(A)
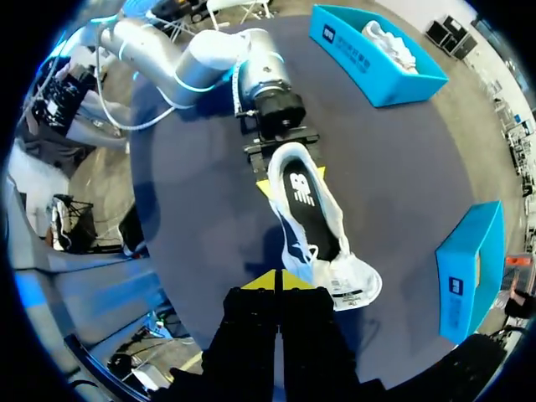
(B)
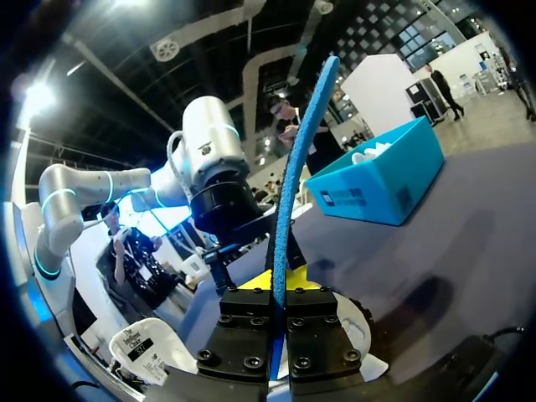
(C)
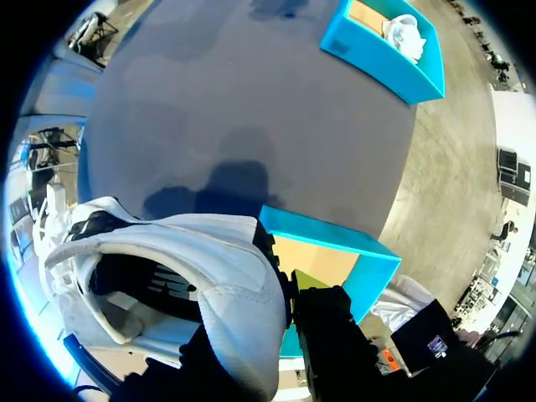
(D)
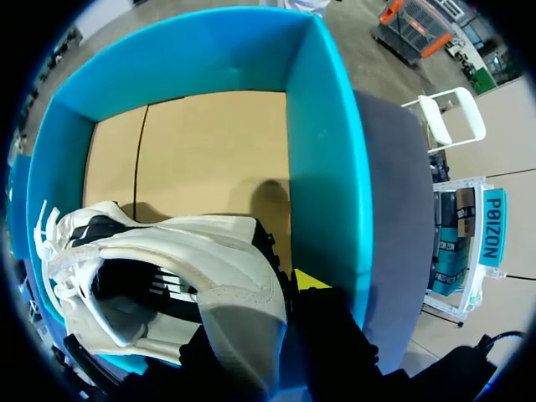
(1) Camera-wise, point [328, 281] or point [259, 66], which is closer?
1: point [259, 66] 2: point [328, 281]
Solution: 2
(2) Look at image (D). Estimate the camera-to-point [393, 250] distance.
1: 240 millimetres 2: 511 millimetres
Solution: 1
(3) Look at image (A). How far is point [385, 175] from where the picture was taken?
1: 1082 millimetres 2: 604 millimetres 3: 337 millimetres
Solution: 3
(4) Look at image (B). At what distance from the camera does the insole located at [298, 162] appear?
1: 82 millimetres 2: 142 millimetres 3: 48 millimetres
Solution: 1
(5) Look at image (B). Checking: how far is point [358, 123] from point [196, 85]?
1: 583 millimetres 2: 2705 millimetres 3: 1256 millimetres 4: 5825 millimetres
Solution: 4
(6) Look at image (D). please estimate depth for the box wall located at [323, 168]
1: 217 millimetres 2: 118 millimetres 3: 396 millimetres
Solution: 2
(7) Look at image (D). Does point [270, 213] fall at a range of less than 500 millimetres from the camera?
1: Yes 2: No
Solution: 1
